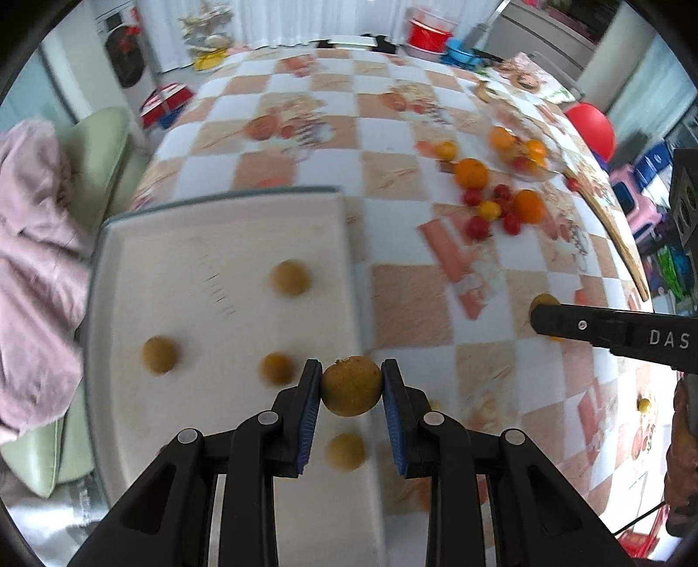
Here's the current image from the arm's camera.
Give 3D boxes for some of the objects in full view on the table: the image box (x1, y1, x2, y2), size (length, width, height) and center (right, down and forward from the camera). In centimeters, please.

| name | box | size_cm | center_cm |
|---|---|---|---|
| red cherry tomato | [465, 216, 490, 240] | [2.1, 1.8, 1.7] | [11.5, -4.9, 22.2] |

